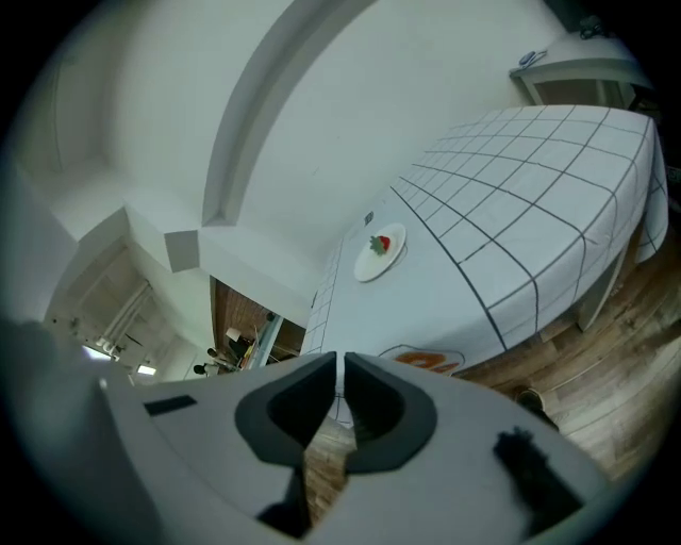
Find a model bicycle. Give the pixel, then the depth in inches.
I can't tell, because I don't see any model bicycle.
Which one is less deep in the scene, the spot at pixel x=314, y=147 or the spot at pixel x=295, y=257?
Should be the spot at pixel x=314, y=147.
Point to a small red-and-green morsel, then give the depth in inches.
x=380, y=246, 12.7 inches
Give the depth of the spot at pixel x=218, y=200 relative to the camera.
I'd say 29.7 inches.
